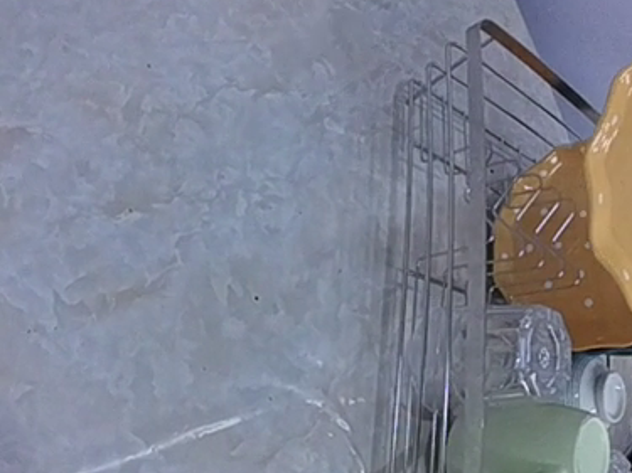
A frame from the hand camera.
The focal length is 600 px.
Operator: depth from camera for point [509, 68]
In m, please. Roughly is fine. Tell me briefly.
Robot: About 0.66 m from the camera.
Operator: Work out whether point [359, 423] or point [93, 406] is the more distant one. Tell me briefly.
Robot: Point [359, 423].
Operator: Pick the nearer of point [59, 448] and point [211, 96]. Tell me briefly.
Robot: Looks like point [59, 448].
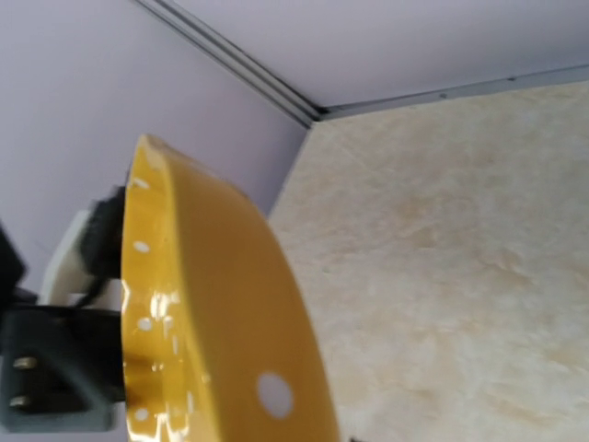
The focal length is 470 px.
Operator: depth from camera for point [60, 318]
In m, please. Roughly is fine. Tell me briefly.
Robot: About 0.26 m from the camera.
Operator: Work out whether point [503, 370] or point [225, 49] is the more distant one. Tell me briefly.
Robot: Point [225, 49].
Operator: Pick the nearer of point [554, 158] and point [363, 22]. Tell me briefly.
Robot: Looks like point [554, 158].
